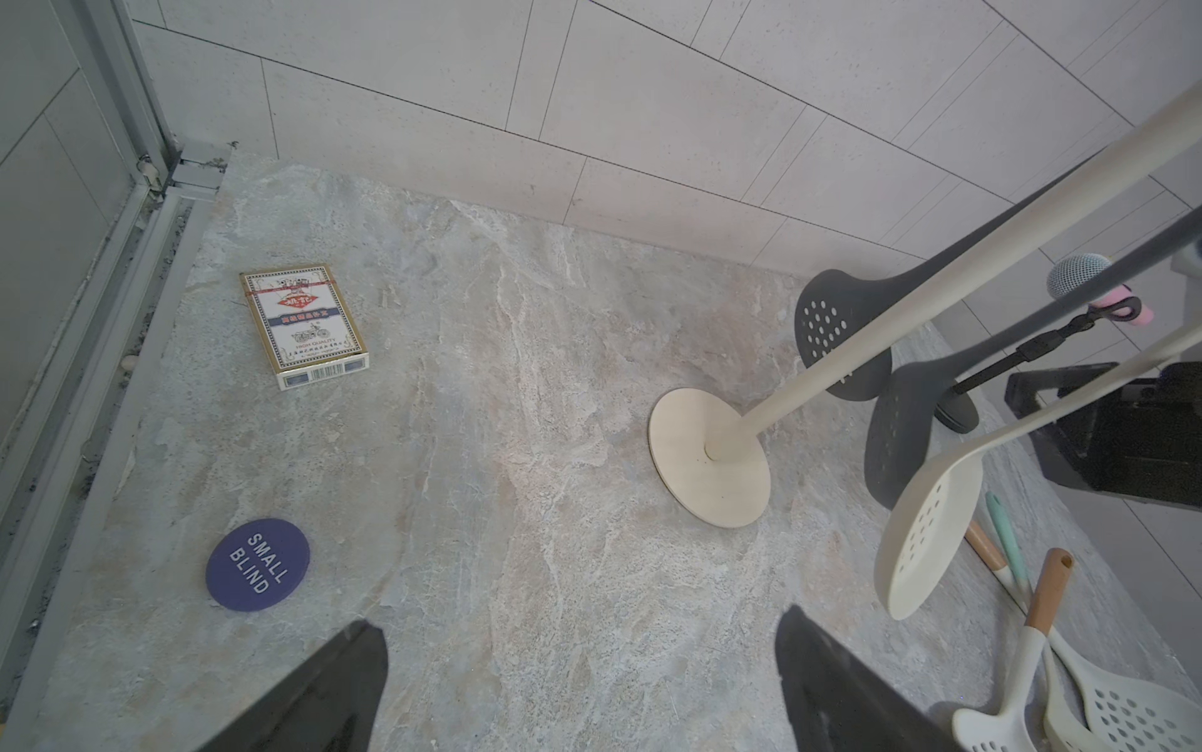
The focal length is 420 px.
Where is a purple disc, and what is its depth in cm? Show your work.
Location: (256, 568)
Edges: (238, 527), (276, 603)
Apparent size = √((276 − 238)² + (603 − 527)²) = 85 px
Actual size ≈ 4.7 cm
Depth = focal length × actual size ÷ apparent size = 420 × 4.7 ÷ 85 = 23.2 cm
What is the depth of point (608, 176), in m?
0.508
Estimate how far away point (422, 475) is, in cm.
29.8
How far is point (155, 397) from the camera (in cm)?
26.2
